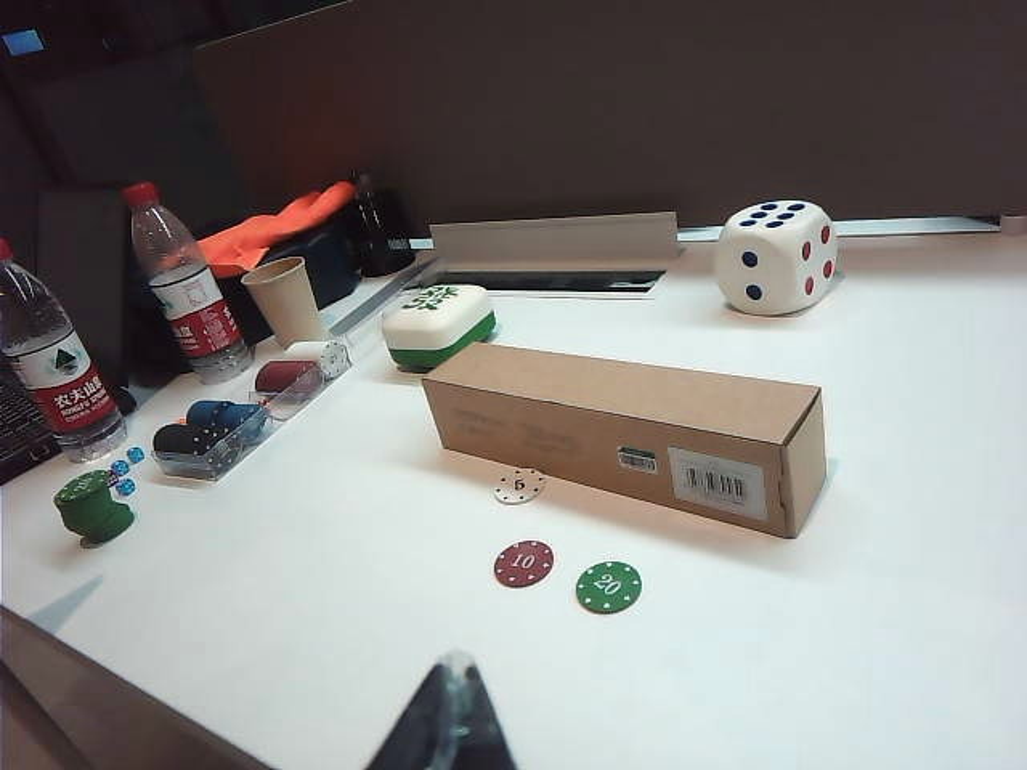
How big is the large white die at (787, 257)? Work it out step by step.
Physical size ≈ 10.5 cm
Edges: (716, 257), (836, 257)
Size in pixels = 836 - 716 = 120 px
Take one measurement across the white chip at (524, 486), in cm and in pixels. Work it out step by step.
Physical size ≈ 3.7 cm
Edges: (496, 486), (544, 486)
Size in pixels = 544 - 496 = 48 px
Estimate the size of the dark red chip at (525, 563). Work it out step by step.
Physical size ≈ 3.8 cm
Edges: (495, 563), (552, 563)
Size in pixels = 552 - 495 = 57 px
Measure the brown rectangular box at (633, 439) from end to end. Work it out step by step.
Physical size ≈ 28.9 cm
Edges: (434, 413), (825, 465)
Size in pixels = sqrt((825 - 434)^2 + (465 - 413)^2) = 394 px
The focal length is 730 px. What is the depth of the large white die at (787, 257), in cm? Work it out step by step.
Distance from the camera = focal length * physical size / size in pixels = 730 * 10.5 / 120 = 63.9 cm
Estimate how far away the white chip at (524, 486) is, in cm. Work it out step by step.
Distance from the camera = focal length * physical size / size in pixels = 730 * 3.7 / 48 = 56.3 cm
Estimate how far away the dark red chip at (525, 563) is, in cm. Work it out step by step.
Distance from the camera = focal length * physical size / size in pixels = 730 * 3.8 / 57 = 48.7 cm
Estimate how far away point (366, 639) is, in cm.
44.0
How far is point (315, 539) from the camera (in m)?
0.539
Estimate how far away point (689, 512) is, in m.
0.465
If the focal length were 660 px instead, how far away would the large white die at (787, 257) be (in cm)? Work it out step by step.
Distance from the camera = focal length * physical size / size in pixels = 660 * 10.5 / 120 = 57.8 cm
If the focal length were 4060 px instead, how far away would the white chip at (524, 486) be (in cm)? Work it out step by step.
Distance from the camera = focal length * physical size / size in pixels = 4060 * 3.7 / 48 = 313.0 cm
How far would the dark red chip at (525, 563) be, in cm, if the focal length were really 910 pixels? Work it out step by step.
Distance from the camera = focal length * physical size / size in pixels = 910 * 3.8 / 57 = 60.7 cm
